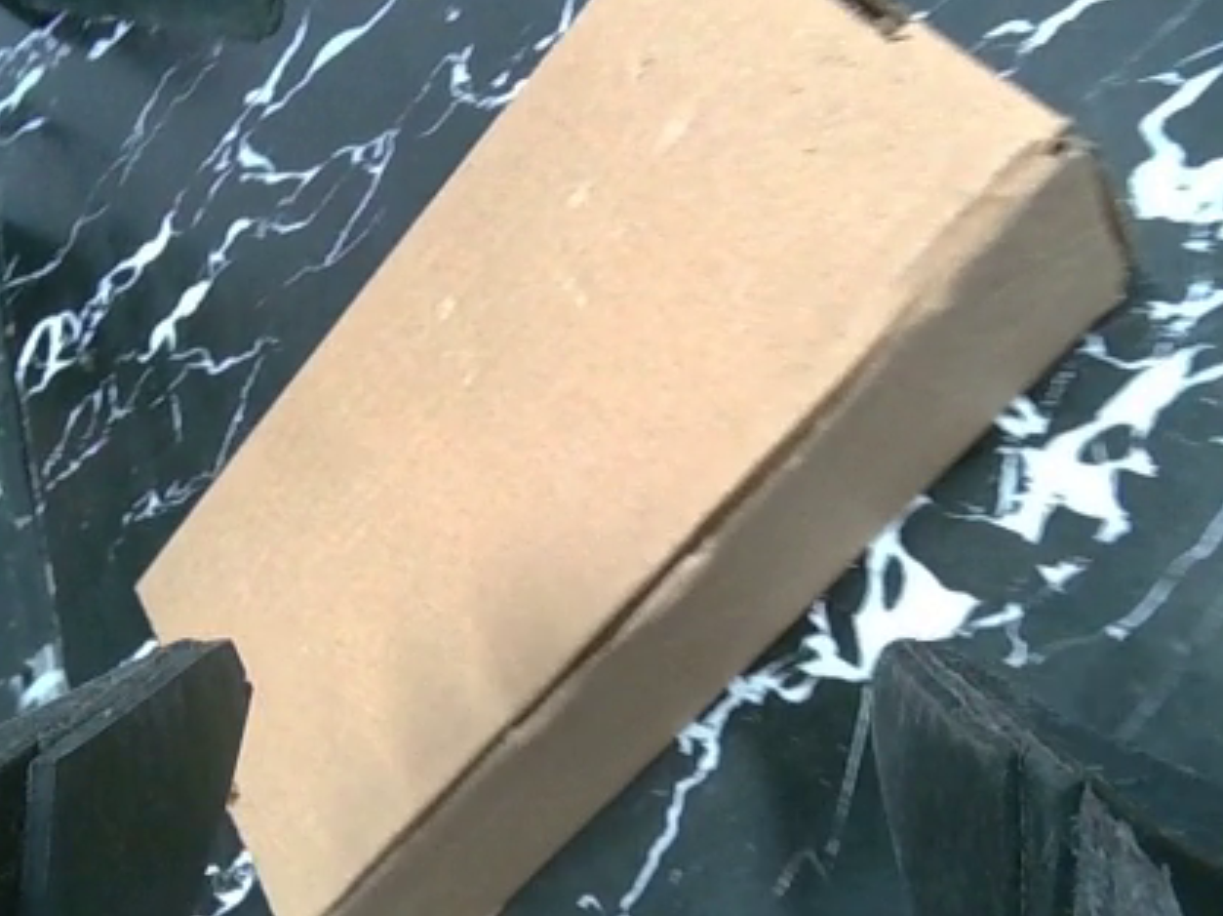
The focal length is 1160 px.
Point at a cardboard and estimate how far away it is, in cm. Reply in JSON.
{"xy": [765, 247], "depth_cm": 17.2}
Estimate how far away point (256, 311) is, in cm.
33.1
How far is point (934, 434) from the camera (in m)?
0.190
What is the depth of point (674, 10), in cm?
19.1
